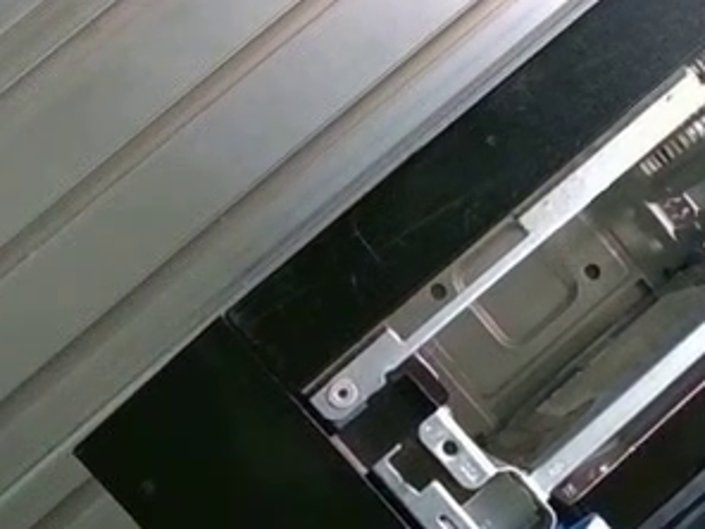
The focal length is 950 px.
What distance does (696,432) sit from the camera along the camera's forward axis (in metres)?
0.185

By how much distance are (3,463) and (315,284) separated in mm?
216

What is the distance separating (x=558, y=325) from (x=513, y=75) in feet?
0.588

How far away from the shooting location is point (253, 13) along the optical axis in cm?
35.8

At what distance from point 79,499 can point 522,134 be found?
234mm

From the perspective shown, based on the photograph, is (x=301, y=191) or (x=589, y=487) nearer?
(x=589, y=487)

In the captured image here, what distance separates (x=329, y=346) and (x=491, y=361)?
0.178 meters

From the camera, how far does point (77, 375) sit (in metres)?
0.343

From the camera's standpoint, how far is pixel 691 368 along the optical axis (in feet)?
0.611

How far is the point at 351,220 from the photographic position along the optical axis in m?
0.170

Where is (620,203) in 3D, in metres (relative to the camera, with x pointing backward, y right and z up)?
(-0.341, 0.098, 0.022)

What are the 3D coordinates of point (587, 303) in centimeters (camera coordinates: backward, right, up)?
(-33.8, 8.6, -1.4)

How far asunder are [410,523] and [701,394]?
0.220 ft

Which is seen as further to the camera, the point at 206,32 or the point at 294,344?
the point at 206,32

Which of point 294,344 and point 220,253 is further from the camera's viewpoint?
point 220,253

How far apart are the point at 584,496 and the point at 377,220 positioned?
2.77 inches

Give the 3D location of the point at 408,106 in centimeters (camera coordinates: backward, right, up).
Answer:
(-35.4, 2.1, 5.7)

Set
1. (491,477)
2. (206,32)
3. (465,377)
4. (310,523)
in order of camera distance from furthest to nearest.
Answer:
(206,32) → (465,377) → (491,477) → (310,523)

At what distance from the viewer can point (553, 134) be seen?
0.563 ft

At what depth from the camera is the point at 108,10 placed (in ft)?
1.173

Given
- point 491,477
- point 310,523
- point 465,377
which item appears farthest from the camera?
point 465,377

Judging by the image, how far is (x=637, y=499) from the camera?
0.184 meters

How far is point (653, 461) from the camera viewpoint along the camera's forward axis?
0.185 metres
